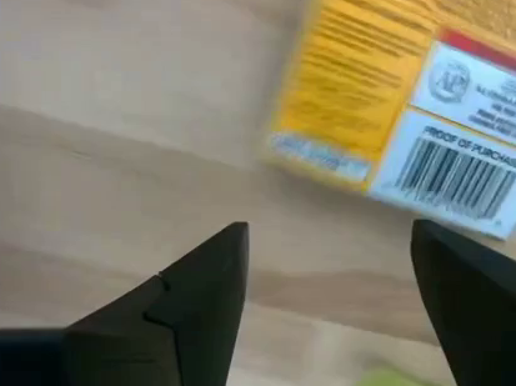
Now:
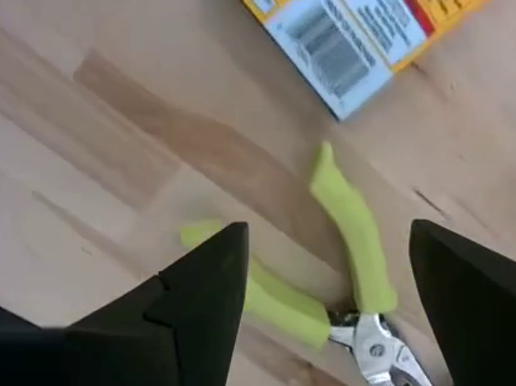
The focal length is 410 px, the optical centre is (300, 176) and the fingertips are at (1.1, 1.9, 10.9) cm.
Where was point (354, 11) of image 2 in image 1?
[466, 123]
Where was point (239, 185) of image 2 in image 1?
[388, 321]
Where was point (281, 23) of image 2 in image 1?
[385, 181]
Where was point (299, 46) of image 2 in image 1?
[418, 193]
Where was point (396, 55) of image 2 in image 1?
out of view
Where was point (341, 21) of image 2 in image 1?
[456, 142]
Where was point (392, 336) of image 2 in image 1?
out of view
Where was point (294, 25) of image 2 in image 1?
[401, 175]
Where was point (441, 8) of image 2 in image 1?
out of view
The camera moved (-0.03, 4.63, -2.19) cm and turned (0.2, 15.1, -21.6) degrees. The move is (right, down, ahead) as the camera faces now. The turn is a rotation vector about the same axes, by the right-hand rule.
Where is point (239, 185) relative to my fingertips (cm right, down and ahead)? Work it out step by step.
Same point in image 1: (388, 321)
Lens distortion: small
With the camera's turn undone = (388, 321) rotated by (-0.2, -15.1, 21.6) degrees = (222, 324)
Parallax in y = 324 - 185 = 139 px
Pixels from centre = 324 - 176 = 148 px
Depth = (focal length × move down - pixels from centre × move ahead) / parallax = (410 × 4.63 - 148 × (-2.19)) / 139 = (1898.3 - (-324.12)) / 139 = 2222.42 / 139 = 16.0 cm
Right of the camera = (x - centre x) × depth / focal length = (239 - 300) × 16.0 / 410 = -2.4 cm
Down from the camera = (y - centre y) × depth / focal length = (185 - 176) × 16.0 / 410 = 0.4 cm
From the fingertips = (right, down, depth) - fingertips = (-2.4, 0.4, 16.0) - (1.1, 1.9, 10.9) = (-3.5, -1.5, 5.1) cm
Would the fingertips close on that exact spot? no
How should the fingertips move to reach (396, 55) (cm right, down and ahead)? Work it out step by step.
Same point in image 1: out of view, so can't triangulate
Depth ≈ 14.0 cm
Right of the camera = (x - centre x) × depth / focal length = (396 - 300) × 14.0 / 410 = 3.3 cm
Down from the camera = (y - centre y) × depth / focal length = (55 - 176) × 14.0 / 410 = -4.1 cm
From the fingertips = (right, down, depth) - fingertips = (3.3, -4.1, 14.0) - (1.1, 1.9, 10.9) = (2.2, -6.0, 3.1) cm
Would the fingertips close on that exact spot? no
